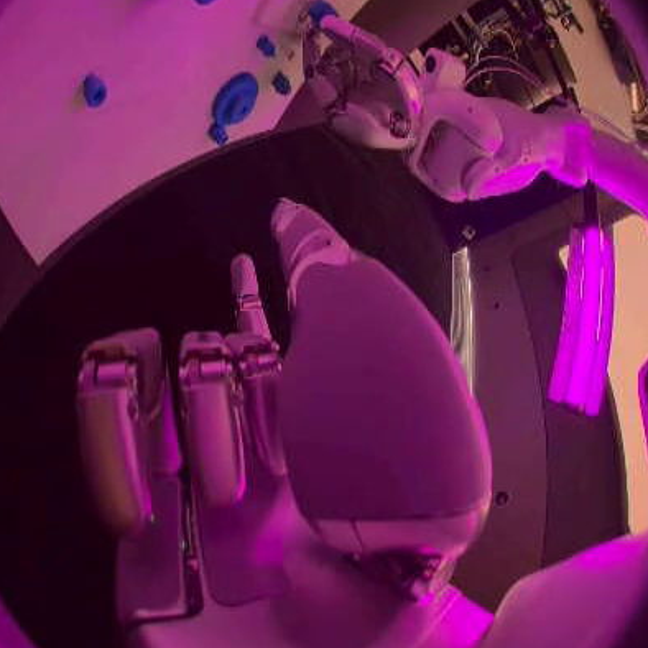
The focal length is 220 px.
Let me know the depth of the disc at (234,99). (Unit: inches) 7.1 inches.
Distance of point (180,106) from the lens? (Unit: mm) 141 millimeters.
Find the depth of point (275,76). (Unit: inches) 8.4 inches.
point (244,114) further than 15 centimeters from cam Yes.
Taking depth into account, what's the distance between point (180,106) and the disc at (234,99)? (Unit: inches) 2.5 inches.
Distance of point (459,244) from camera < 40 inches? No.
